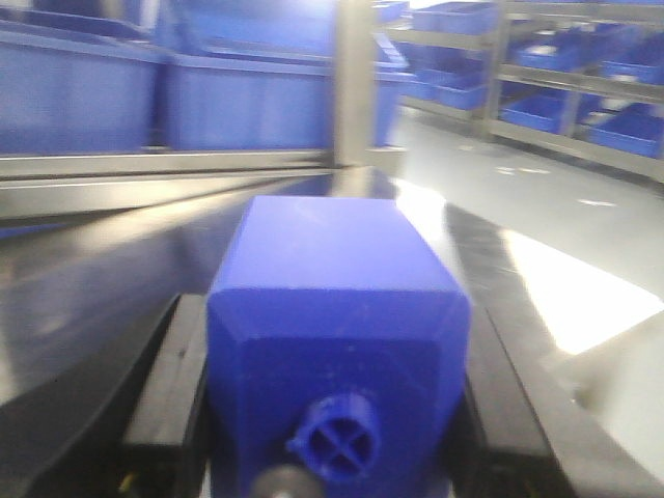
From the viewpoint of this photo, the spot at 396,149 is 98.6cm away.
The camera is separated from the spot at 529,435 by 7.5cm.
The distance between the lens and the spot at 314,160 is 91.6cm.
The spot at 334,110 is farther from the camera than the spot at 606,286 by 32.3cm.
